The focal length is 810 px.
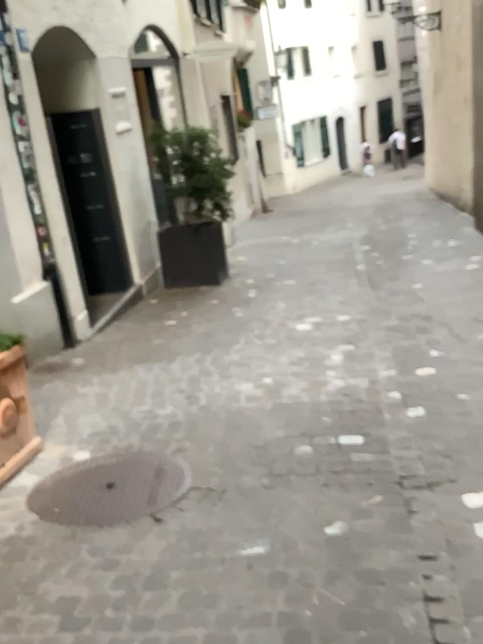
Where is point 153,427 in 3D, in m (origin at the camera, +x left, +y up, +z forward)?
(0.46, -0.55, 4.17)

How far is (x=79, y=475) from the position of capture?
142 inches

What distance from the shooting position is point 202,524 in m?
3.04

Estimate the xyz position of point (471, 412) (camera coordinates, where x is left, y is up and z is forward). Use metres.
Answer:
(-1.10, -0.43, 3.83)

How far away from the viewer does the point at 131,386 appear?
15.9ft

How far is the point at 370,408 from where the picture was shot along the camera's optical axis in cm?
408

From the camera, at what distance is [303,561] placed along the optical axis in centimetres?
268

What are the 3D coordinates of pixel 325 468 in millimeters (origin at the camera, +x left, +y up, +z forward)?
(-362, -630, 3437)

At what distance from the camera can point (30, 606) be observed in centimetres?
260

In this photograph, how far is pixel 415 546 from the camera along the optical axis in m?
2.70

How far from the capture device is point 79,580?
2723 mm

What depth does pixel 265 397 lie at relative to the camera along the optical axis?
4443mm
